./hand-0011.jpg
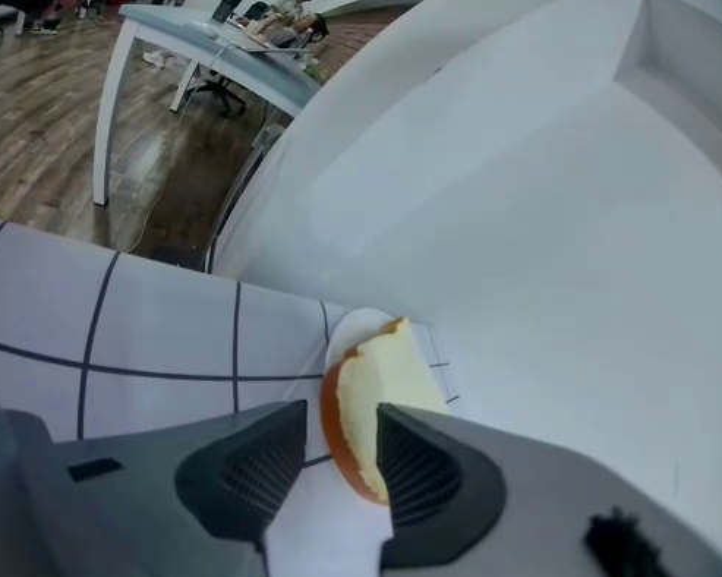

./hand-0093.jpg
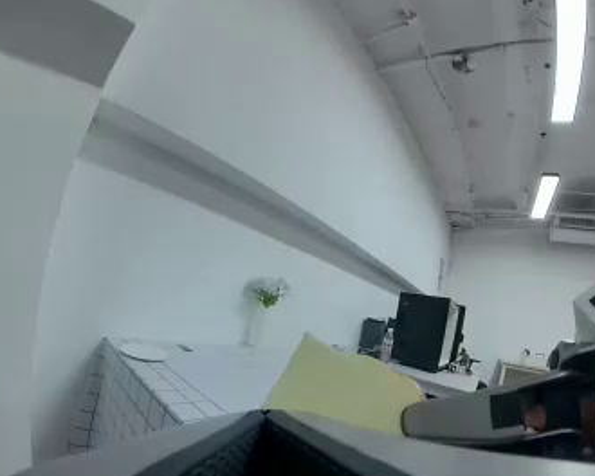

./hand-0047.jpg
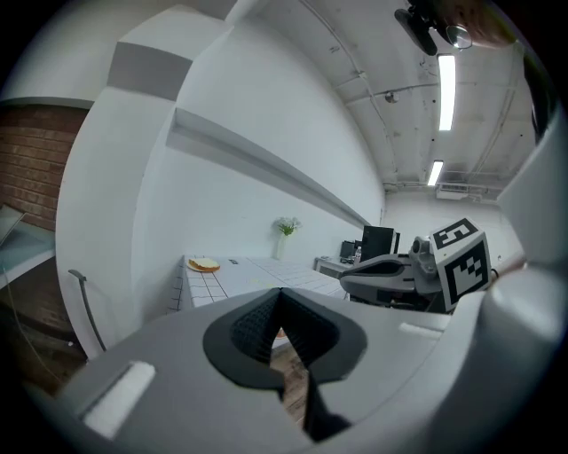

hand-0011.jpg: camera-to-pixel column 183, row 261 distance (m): 0.723
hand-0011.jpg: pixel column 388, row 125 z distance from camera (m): 0.263
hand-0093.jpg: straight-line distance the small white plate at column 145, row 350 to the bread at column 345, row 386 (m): 0.700
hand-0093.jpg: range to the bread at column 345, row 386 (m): 0.189
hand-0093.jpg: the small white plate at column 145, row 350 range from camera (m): 0.661
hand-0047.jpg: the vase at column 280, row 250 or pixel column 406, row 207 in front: vase at column 280, row 250
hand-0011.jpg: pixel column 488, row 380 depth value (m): 0.270
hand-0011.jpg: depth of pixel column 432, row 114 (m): 0.254
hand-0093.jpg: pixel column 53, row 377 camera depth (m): 0.547
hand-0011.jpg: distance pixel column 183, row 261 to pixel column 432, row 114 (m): 0.941
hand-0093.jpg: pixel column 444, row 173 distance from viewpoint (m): 3.066
